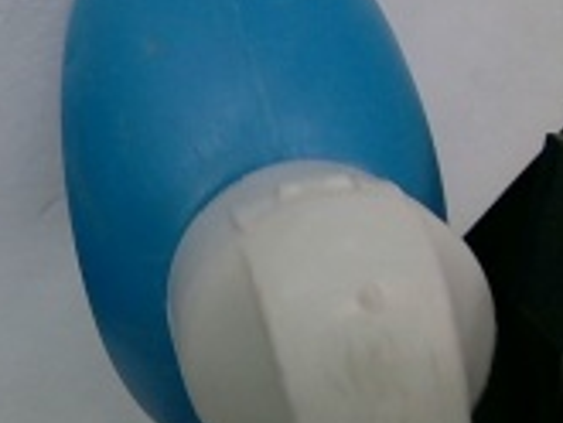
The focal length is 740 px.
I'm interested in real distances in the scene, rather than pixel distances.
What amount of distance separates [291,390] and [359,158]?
33 mm

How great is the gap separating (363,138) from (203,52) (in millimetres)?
23

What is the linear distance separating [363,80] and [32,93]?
0.177 m

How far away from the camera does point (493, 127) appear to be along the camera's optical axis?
298 mm

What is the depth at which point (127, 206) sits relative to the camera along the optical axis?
93mm

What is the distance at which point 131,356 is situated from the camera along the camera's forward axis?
0.333 feet

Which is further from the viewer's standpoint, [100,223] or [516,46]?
[516,46]

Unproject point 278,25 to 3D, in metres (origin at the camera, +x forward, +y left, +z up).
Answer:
(0.096, 0.001, 0.024)

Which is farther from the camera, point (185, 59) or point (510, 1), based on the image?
point (510, 1)

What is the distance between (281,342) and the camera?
0.239 ft

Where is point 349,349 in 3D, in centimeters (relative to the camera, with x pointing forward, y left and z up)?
(7.2, -0.6, -1.2)

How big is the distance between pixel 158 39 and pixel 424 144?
0.127 ft

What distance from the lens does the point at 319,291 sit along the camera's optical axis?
0.073 m

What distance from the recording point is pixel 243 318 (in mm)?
76

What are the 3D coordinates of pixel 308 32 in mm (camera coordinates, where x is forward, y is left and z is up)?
(98, -3, 23)

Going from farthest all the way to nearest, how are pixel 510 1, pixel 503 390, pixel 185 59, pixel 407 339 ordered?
pixel 503 390 > pixel 510 1 > pixel 185 59 > pixel 407 339

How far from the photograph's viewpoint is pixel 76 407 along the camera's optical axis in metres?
0.284

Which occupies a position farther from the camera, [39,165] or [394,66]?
[39,165]

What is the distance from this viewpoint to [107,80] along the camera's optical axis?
9.6cm

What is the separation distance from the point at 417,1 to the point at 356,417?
227 millimetres

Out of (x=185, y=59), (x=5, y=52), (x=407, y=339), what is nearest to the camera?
(x=407, y=339)

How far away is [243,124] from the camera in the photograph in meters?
0.091

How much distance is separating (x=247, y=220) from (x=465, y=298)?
23mm
